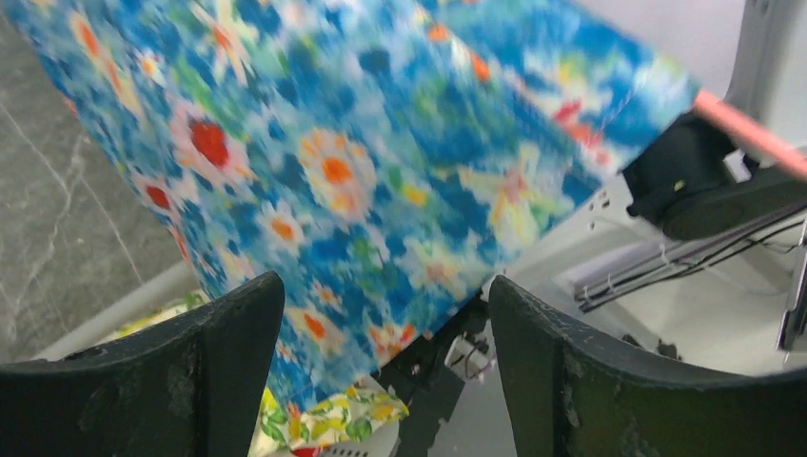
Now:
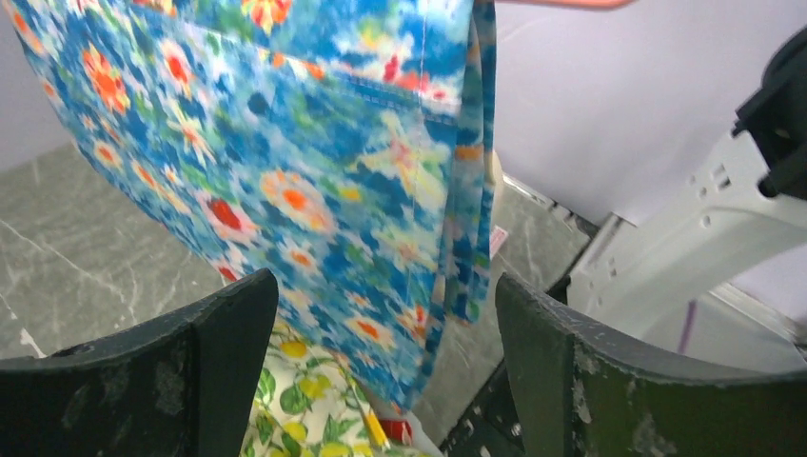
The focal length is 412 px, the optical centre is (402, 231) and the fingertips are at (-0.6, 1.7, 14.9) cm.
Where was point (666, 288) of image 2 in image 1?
[547, 267]
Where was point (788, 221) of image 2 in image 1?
[636, 232]
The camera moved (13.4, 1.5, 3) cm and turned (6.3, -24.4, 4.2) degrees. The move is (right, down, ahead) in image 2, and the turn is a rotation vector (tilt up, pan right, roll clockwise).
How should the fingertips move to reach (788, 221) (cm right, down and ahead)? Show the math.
In image 1: (636, 232)
Lens distortion: small
Without the rotation = (636, 232) rotated by (-6.3, 24.4, -4.2) degrees = (973, 256)
Shift in x = 973 - 788 = 185 px
Pixels from centre = 973 - 402 = 571 px
Depth = (focal length * move right - pixels from centre * move ahead) / shift = (412 * 13.4 - 571 * 3) / 185 = (5520.8 - 1713) / 185 = 3807.8 / 185 = 20.6 cm
Right of the camera: about 19.6 cm
Down from the camera: about -0.5 cm
Offset = (right, down, depth) - fingertips = (19.6, -0.5, 20.6) - (-0.6, 1.7, 14.9) = (20.2, -2.2, 5.7) cm
Is that point where the fingertips would close? no
